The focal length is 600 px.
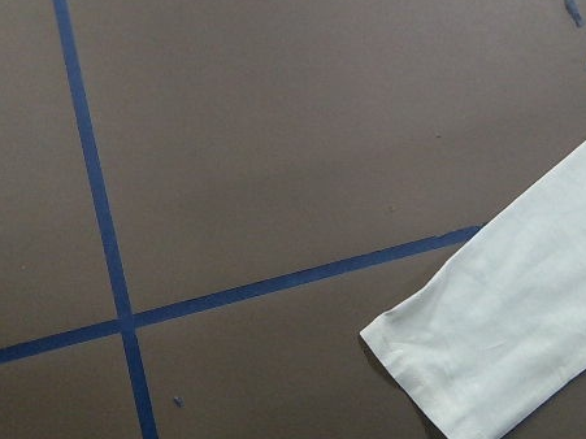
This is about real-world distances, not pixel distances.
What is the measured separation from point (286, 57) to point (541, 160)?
0.700 ft

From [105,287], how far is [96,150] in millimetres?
102

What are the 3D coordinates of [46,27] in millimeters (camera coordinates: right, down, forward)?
(-188, -146, 478)

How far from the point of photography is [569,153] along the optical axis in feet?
1.514

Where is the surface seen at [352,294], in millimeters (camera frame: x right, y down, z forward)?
(43, 54, 434)

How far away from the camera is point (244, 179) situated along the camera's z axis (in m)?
0.452

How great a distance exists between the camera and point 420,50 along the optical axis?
1.574 ft

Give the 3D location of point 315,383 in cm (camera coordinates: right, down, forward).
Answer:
(1.5, 11.5, 41.8)

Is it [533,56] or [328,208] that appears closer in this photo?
[328,208]

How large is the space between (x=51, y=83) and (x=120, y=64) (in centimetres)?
5.2

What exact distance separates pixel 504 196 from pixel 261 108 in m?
0.197

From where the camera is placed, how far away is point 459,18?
19.16 inches

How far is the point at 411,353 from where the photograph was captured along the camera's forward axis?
42.2 cm

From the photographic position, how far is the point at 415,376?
1.373 ft

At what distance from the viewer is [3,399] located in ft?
1.357

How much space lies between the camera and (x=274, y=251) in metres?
0.440

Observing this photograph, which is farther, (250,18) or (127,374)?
(250,18)

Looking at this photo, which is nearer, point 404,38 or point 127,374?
point 127,374

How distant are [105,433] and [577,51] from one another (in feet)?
1.507

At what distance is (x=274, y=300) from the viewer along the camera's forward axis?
431mm

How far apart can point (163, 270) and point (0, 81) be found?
190 mm
